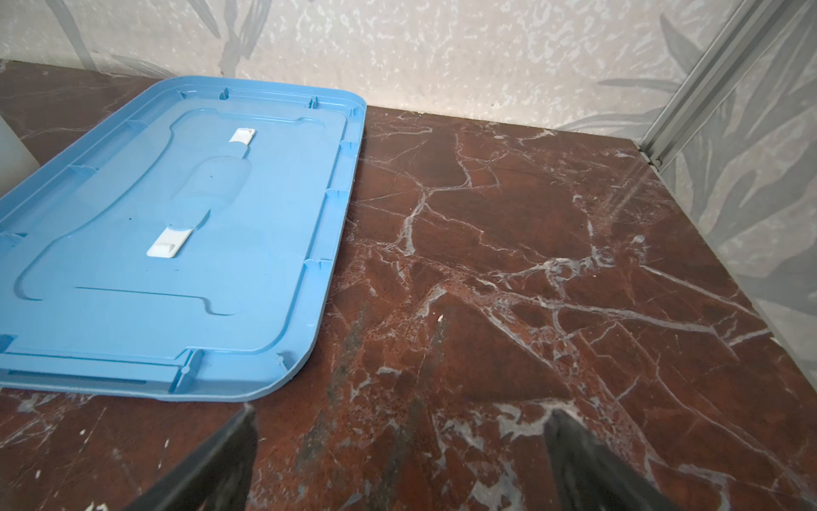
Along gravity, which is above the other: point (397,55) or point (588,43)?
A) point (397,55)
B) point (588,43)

B

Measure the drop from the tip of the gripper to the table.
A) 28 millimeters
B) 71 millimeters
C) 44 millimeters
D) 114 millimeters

B

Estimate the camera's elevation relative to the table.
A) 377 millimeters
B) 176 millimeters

B

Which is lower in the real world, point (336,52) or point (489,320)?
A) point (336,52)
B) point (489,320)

B

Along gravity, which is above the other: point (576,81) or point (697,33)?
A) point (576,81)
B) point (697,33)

B

